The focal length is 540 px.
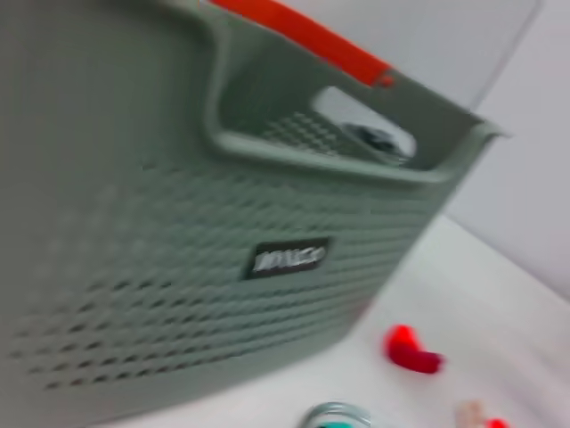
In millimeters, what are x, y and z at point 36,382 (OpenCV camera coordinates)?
(-95, 65, 215)

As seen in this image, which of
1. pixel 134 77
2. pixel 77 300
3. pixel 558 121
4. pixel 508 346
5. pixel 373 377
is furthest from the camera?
pixel 558 121

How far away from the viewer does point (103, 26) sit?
0.146m

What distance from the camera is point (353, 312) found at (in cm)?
38.2

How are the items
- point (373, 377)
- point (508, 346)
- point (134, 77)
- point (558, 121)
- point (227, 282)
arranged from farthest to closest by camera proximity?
1. point (558, 121)
2. point (508, 346)
3. point (373, 377)
4. point (227, 282)
5. point (134, 77)

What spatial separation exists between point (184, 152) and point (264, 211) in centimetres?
5.7

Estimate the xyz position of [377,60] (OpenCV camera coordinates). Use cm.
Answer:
(8.2, -13.2, 45.4)

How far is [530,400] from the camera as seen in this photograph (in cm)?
49.8

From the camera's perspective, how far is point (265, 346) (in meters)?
0.312

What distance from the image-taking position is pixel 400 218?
33.0 centimetres

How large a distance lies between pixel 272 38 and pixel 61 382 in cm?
36.2

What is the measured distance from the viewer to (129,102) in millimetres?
165

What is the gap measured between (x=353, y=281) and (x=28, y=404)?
0.640ft

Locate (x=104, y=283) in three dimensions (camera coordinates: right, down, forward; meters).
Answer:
(-0.065, 0.024, 0.203)

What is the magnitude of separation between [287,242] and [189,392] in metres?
0.102

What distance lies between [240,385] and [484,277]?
1.676ft

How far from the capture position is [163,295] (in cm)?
22.7

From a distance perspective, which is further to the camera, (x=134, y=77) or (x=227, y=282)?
(x=227, y=282)

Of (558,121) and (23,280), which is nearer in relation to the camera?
(23,280)

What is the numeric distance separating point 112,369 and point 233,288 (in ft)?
0.206

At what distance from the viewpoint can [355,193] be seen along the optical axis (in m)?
0.272

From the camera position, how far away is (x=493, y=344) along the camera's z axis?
56.7 cm
